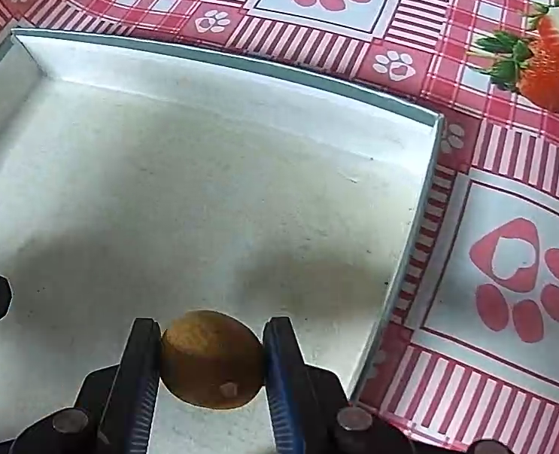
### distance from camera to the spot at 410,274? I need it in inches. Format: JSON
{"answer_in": 6.3}

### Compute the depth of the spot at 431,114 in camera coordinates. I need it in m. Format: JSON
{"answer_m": 0.144}

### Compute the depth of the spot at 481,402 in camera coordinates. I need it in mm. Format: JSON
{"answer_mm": 139}

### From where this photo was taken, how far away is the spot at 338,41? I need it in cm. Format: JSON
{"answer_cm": 20.8}

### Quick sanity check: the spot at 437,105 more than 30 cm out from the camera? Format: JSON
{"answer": false}

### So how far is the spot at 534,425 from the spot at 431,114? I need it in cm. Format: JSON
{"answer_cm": 11.1}

